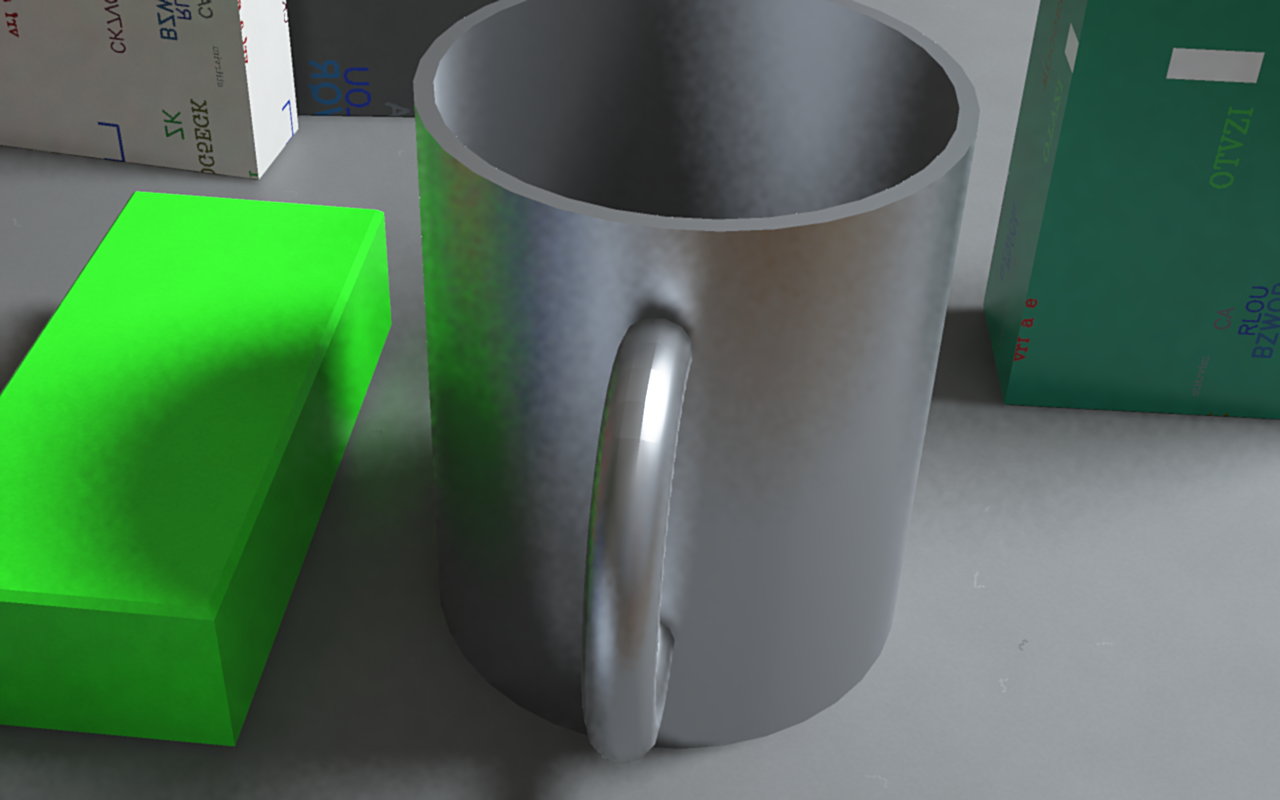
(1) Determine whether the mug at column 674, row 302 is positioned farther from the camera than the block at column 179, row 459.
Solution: no
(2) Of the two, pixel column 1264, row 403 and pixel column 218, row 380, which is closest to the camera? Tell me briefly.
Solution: Should be pixel column 218, row 380.
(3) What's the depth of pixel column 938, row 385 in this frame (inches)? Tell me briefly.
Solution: 14.2 inches from the camera.
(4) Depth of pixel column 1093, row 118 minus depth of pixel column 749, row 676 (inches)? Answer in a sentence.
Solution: Pixel column 1093, row 118 is farther by 1.8 inches.
